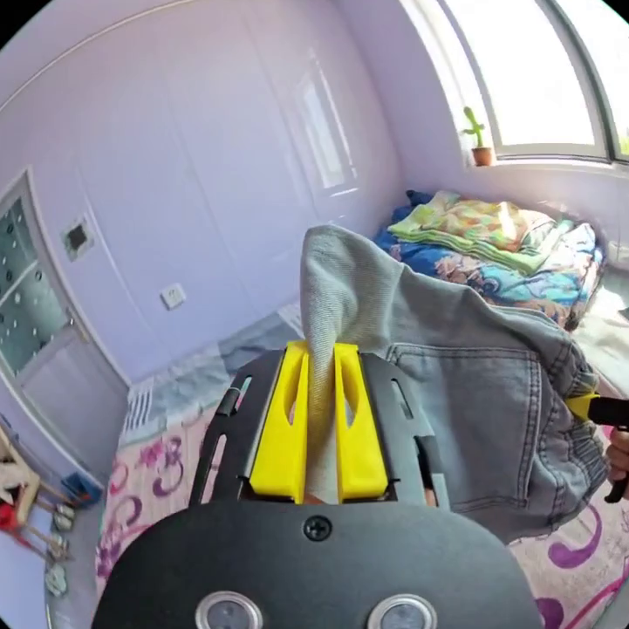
Q1. Out of the spot at pixel [365, 214] and the spot at pixel [495, 213], which is closer in?
A1. Closer: the spot at pixel [495, 213]

Q2. For this image, determine the depth of the spot at pixel [129, 268].
A2. Looks like 107 centimetres.

Q3. Straight-line distance, the spot at pixel [129, 268] to the spot at pixel [363, 223]?
A3. Roughly 140 centimetres in a straight line.

Q4. If you measured from the camera, would the spot at pixel [139, 413] or the spot at pixel [363, 223] be closer?
A4. The spot at pixel [139, 413] is nearer.

Q5. Along the viewing direction, how far away is the spot at pixel [352, 187]?
A5. 143 centimetres or so.

Q6. Need depth of the spot at pixel [226, 249] from the camera.
A6. The spot at pixel [226, 249] sits about 126 centimetres away.

Q7. how far away is the spot at pixel [365, 214] from the spot at pixel [495, 213]
A7. It comes to 80 centimetres.

